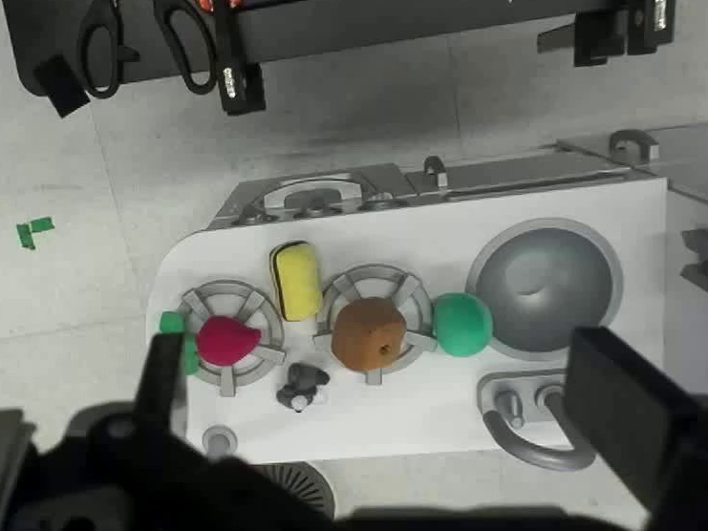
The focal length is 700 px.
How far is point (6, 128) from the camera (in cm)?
124.3
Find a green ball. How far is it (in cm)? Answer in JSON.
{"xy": [461, 325], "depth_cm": 74.7}
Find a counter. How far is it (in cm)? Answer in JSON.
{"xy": [437, 422], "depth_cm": 85.0}
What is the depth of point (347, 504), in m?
1.517
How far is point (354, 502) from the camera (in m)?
1.514
